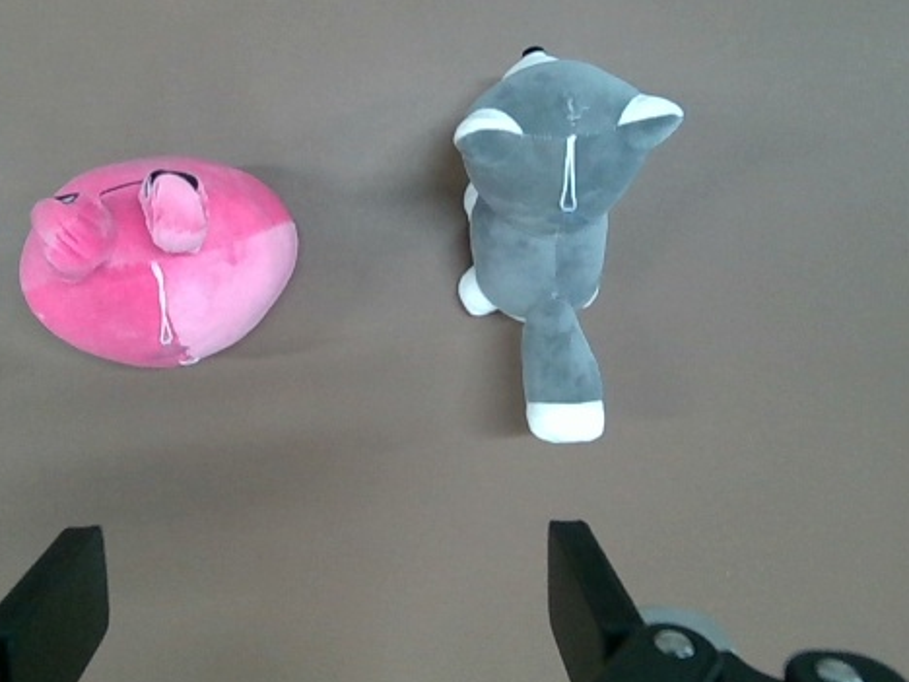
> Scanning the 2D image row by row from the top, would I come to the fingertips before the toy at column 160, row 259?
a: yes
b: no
b
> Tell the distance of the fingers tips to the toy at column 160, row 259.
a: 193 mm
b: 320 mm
b
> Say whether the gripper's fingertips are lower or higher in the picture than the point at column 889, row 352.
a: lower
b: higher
a
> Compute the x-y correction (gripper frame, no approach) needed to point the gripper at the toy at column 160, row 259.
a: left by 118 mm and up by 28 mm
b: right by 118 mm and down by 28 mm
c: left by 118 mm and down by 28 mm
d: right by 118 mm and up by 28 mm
a
